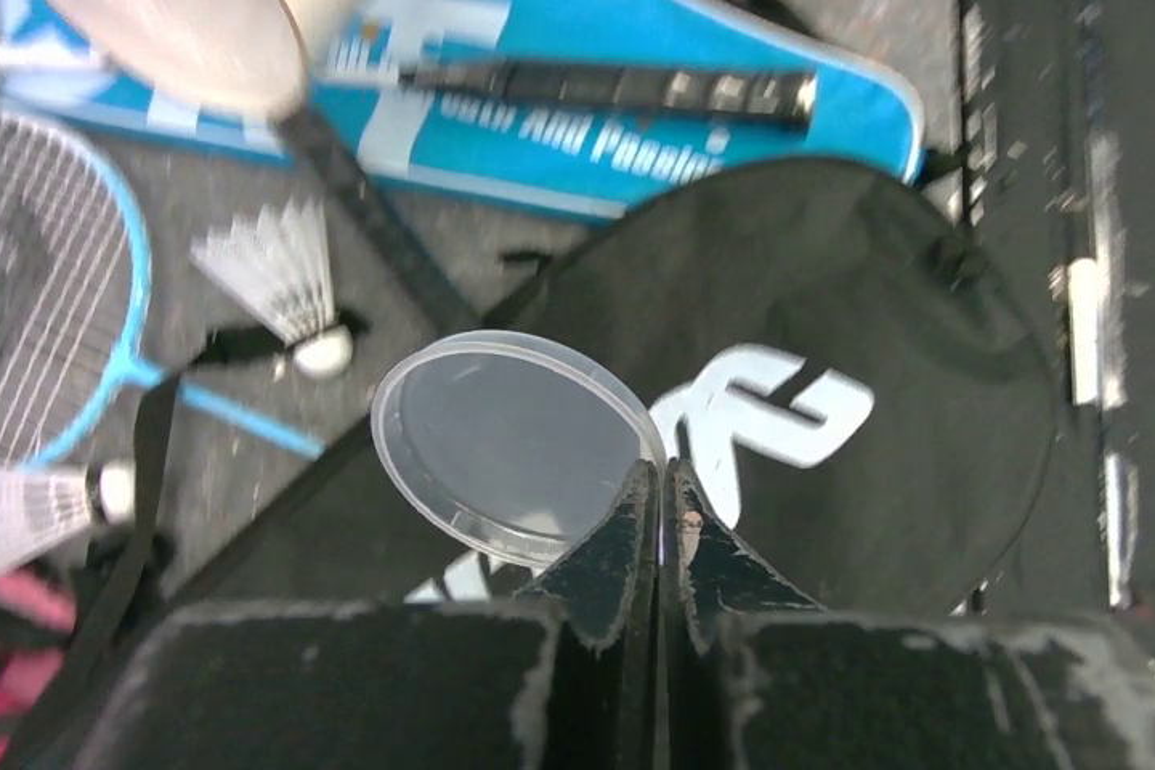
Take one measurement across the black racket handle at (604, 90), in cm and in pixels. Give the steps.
True span ≈ 20.3 cm
Edges: (399, 82), (813, 99)
Apparent span = √((813 - 399)² + (99 - 82)²) = 414 px
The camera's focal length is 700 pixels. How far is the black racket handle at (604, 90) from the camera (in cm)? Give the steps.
Distance = focal length · true span / apparent span = 700 · 20.3 / 414 = 34.3 cm
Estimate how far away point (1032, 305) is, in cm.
34.3
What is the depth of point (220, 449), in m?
0.357
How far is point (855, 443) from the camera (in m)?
0.293
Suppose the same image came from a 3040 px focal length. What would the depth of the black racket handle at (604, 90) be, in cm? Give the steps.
Distance = focal length · true span / apparent span = 3040 · 20.3 / 414 = 149.1 cm
